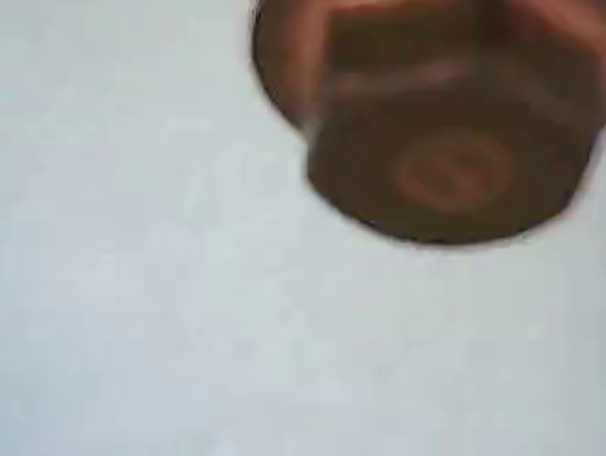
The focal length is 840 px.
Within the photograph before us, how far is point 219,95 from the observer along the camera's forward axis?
0.805 feet

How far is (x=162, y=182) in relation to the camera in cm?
25.1

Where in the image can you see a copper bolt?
(451,71)

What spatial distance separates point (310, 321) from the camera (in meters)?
0.27

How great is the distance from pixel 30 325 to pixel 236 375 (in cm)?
6.6

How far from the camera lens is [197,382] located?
26.8cm

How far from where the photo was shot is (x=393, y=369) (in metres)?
0.27

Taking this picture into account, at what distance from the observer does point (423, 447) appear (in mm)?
279

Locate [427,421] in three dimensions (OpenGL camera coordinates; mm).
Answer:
(38, -60, -277)

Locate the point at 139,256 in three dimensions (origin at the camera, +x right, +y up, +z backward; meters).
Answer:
(-0.050, -0.009, -0.257)

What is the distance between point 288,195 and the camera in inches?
10.04

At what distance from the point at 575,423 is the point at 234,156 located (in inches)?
5.34

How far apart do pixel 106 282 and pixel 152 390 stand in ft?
0.12

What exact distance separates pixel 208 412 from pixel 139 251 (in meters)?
0.06

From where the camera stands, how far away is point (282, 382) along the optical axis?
271 millimetres
